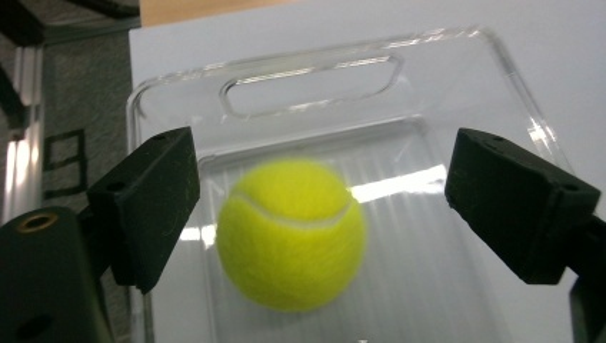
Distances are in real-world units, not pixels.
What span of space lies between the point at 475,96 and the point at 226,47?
0.569 ft

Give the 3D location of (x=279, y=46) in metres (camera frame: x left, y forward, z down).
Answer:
(0.017, 0.217, -0.088)

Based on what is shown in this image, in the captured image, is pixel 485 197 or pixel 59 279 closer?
pixel 59 279

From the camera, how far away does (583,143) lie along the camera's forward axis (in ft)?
0.640

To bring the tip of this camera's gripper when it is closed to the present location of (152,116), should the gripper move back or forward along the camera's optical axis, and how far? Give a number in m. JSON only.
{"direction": "forward", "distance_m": 0.026}

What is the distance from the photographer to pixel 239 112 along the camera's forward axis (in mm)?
194

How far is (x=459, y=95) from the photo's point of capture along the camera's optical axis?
0.671ft

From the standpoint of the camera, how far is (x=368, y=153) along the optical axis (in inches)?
7.62

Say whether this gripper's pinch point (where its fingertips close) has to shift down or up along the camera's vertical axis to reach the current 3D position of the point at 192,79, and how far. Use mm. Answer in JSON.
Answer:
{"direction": "up", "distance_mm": 34}

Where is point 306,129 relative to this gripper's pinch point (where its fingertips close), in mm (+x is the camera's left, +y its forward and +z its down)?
(2, 90, -22)

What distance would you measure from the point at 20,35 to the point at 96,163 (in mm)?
498

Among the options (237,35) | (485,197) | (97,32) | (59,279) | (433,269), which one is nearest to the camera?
(59,279)

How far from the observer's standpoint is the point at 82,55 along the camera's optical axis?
3.334 ft

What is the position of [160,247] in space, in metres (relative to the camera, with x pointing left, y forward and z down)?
(0.036, 0.078, 0.019)

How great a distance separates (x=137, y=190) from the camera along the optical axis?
0.069m

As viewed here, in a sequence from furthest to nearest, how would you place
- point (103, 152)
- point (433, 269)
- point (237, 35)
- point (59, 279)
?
point (103, 152), point (237, 35), point (433, 269), point (59, 279)

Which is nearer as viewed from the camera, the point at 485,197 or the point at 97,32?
the point at 485,197

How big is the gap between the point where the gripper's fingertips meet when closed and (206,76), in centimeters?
6.2

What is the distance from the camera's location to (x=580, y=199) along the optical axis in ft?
0.212

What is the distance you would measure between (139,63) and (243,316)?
0.181 metres

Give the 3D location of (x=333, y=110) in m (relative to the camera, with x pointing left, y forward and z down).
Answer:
(-0.020, 0.201, -0.039)

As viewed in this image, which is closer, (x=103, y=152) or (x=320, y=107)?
(x=320, y=107)

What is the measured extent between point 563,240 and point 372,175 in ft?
0.400

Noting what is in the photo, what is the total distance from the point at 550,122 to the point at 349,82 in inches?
5.24

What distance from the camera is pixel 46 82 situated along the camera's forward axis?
98.0cm

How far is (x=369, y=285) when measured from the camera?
0.552 feet

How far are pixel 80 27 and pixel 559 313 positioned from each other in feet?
4.497
